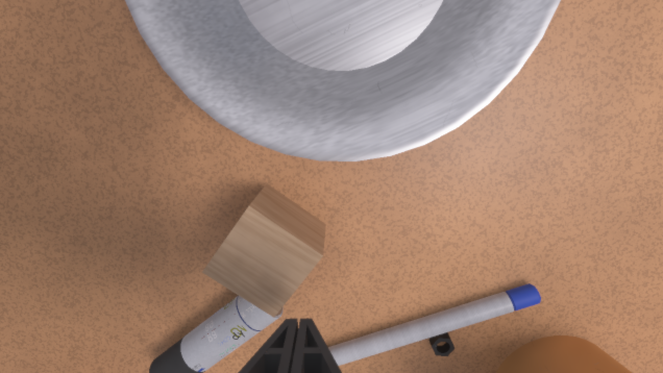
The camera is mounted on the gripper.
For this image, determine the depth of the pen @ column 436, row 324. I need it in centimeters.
15.6
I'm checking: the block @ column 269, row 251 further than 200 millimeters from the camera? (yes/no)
no
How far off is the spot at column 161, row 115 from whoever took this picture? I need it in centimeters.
14.3
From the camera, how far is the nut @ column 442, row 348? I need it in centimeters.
16.6
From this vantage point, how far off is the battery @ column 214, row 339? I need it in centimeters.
14.8
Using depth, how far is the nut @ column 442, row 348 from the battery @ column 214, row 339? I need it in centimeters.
10.4
